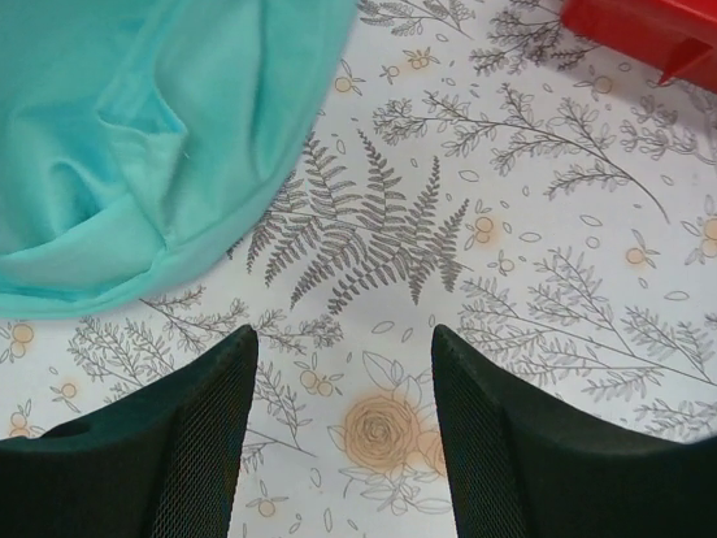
The point at [650, 44] is at a depth of 24 cm.
The camera sees the point at [290, 510] at a depth of 28 cm.
The distance between the lens and the point at [174, 203] is 26 cm.
